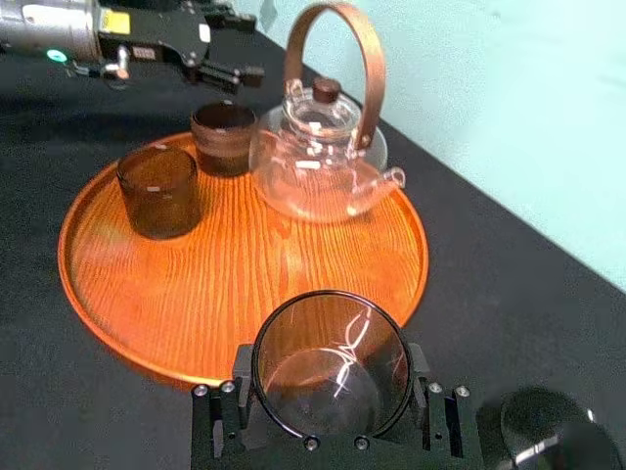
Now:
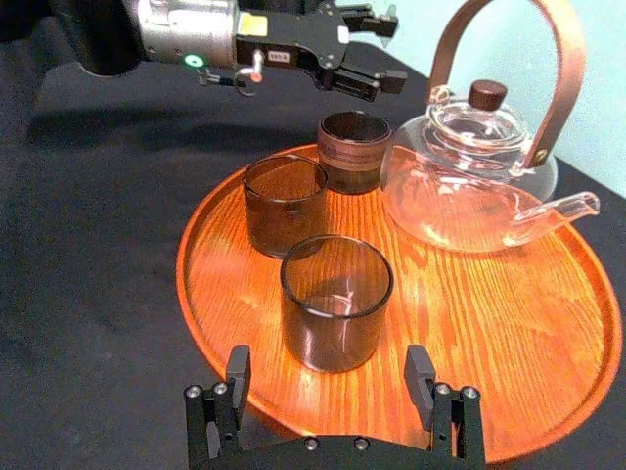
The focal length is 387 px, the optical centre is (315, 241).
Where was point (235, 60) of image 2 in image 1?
[100, 55]
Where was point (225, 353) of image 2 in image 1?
[110, 326]
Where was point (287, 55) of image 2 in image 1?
[151, 52]
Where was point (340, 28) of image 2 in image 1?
[202, 27]
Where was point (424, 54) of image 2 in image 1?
hidden
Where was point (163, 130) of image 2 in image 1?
[35, 120]
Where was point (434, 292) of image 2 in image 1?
[294, 256]
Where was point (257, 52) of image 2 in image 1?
[122, 48]
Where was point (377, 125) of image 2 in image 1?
[245, 114]
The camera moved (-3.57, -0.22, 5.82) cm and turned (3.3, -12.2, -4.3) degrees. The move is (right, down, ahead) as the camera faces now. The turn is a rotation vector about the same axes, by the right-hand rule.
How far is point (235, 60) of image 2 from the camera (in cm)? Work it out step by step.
Match in image 1: (100, 55)
Lens distortion: small
Corrected for the turn = (100, 55) rotated by (-3.3, 12.2, 4.3) degrees = (213, 85)
Parallax in y = 85 - 60 = 25 px
Pixels from centre = 85 - 241 = -156 px
Depth = (focal length · move down - pixels from centre · move ahead) / parallax = (387 · (-0.22) - (-156) · 5.82) / 25 = (-85.14 - (-907.92)) / 25 = 822.78 / 25 = 32.9 cm
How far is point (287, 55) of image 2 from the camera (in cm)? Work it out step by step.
Match in image 1: (151, 52)
Lens distortion: small
Corrected for the turn = (151, 52) rotated by (-3.3, 12.2, 4.3) degrees = (256, 81)
Parallax in x = 256 - 287 = -31 px
Pixels from centre = 256 - 315 = -59 px
Depth = (focal length · move right - pixels from centre · move ahead) / parallax = (387 · (-3.57) - (-59) · 5.82) / (-31) = (-1381.59 - (-343.38)) / (-31) = -1038.21 / (-31) = 33.5 cm
